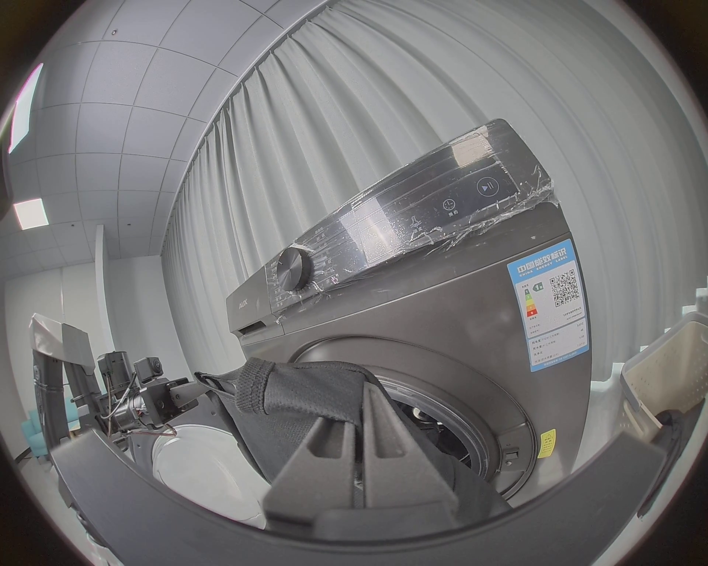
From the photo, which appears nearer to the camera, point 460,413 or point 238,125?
point 460,413

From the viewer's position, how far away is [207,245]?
1515 mm

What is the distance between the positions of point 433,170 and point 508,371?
206mm

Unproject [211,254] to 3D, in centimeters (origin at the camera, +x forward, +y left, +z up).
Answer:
(148.0, 129.8, 26.0)

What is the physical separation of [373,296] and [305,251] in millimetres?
109

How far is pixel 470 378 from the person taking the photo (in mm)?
169

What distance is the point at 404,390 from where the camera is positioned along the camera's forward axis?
0.694ft

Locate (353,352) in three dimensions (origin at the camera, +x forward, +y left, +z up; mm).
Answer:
(247, 1, -92)

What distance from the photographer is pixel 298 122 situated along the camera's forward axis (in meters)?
0.867

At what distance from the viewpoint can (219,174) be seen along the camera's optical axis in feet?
4.321

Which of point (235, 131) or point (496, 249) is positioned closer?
point (496, 249)

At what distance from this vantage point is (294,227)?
3.104 feet

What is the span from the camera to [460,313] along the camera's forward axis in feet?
0.535

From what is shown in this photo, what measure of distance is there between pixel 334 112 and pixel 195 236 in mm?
1879

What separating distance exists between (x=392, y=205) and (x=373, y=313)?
0.114m

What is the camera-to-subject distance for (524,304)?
13.3 cm

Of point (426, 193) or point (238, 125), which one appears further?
point (238, 125)
